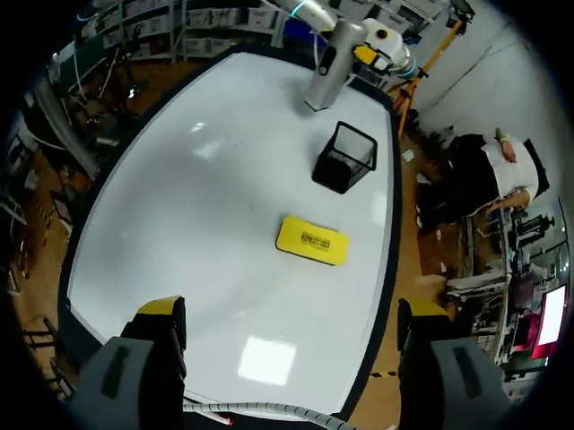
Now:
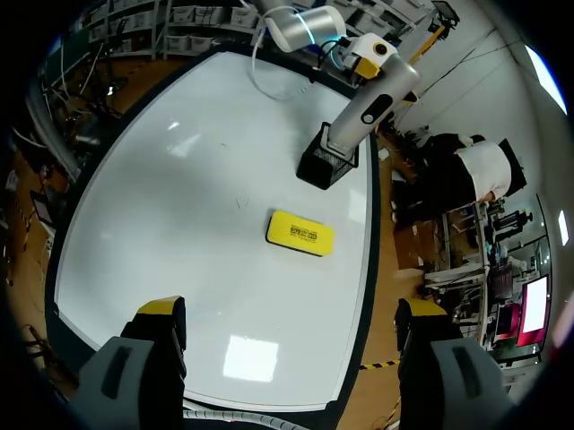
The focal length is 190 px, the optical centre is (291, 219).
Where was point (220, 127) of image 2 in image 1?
[236, 129]
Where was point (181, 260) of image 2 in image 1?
[193, 260]
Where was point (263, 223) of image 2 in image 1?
[274, 229]
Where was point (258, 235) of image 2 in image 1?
[270, 241]
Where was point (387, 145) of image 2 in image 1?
[412, 146]
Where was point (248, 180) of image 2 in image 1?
[264, 183]
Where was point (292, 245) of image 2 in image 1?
[303, 254]
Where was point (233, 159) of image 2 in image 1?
[249, 162]
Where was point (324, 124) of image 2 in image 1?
[339, 123]
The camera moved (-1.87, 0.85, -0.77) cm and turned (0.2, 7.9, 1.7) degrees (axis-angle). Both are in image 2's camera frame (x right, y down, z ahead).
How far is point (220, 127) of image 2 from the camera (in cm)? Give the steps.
In image 1: (236, 129)
Lens distortion: too large to triangulate
Depth ~ 33.7 cm
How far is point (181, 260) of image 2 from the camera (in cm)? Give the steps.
In image 1: (193, 260)
Lens distortion: too large to triangulate
Depth ~ 24.1 cm
